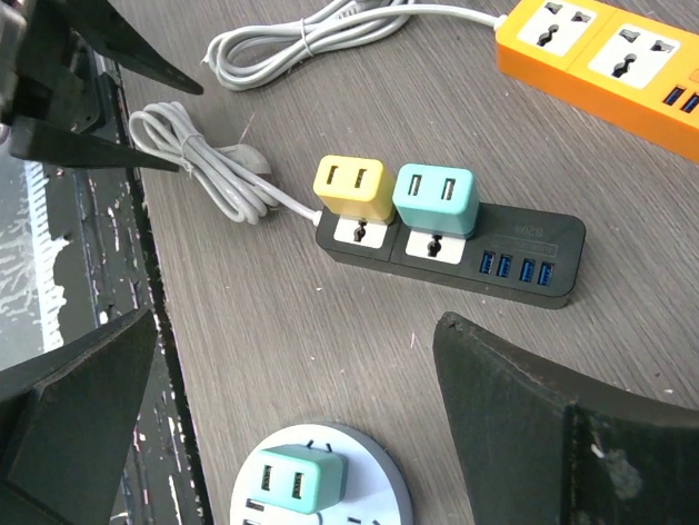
### If a robot asked for the leftmost of the black power strip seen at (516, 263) and the round white socket block seen at (376, 502) picked the black power strip, did it make a mistake?
yes

### If the arm picks up the round white socket block seen at (376, 502) and sets it down on the black power strip, is its sideways motion in the image leftward?
no

